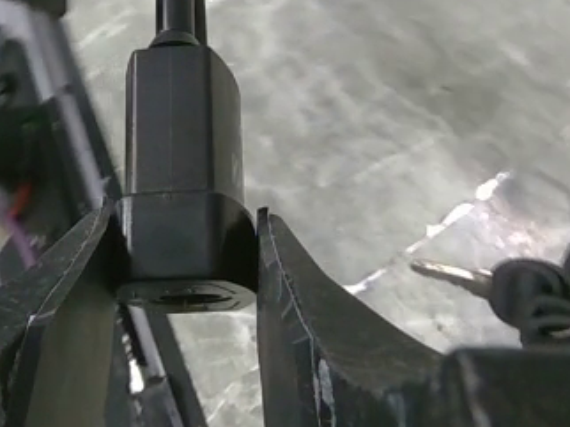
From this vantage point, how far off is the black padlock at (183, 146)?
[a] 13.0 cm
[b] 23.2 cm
a
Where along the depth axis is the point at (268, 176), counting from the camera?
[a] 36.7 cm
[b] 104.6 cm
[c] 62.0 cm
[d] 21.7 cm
a
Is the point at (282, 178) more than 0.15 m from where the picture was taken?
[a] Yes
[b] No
a
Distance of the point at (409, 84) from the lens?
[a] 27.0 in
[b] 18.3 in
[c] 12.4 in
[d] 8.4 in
c
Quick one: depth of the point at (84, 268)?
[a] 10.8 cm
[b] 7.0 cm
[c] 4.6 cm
a
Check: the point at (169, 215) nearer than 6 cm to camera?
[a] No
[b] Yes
a
